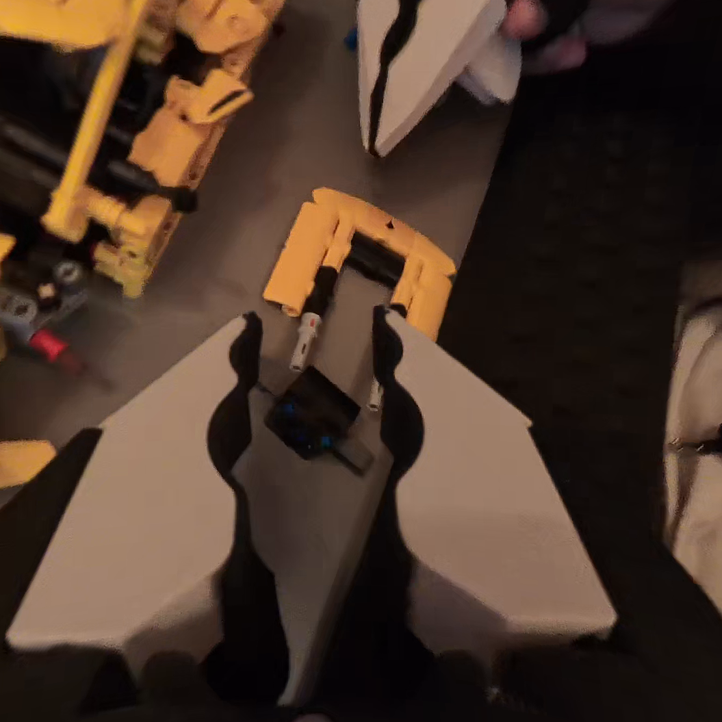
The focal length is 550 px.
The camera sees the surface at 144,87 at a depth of 17.0 centimeters.
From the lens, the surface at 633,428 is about 22.3 centimeters away.
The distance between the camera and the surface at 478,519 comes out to 7.8 centimeters.
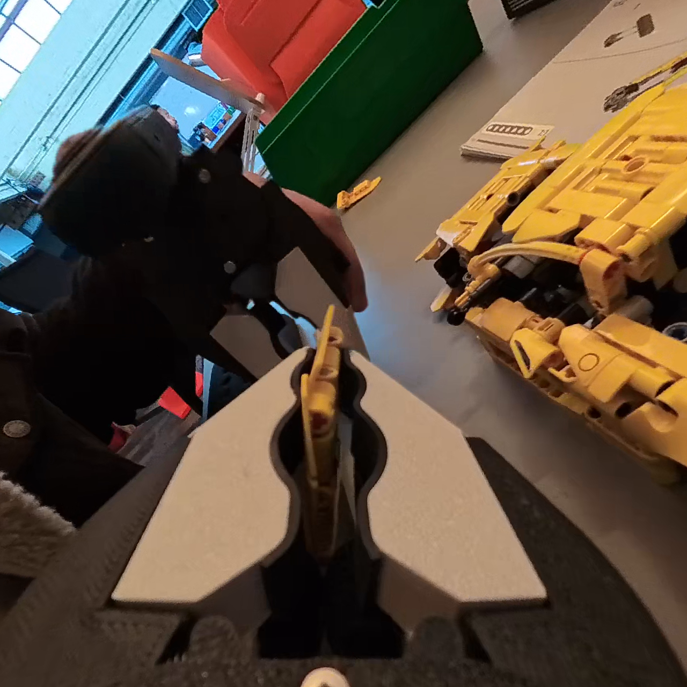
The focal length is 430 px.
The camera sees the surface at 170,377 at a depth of 40.8 centimeters.
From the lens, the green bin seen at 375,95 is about 54.5 centimeters away.
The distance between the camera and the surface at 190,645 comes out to 5.3 centimeters.
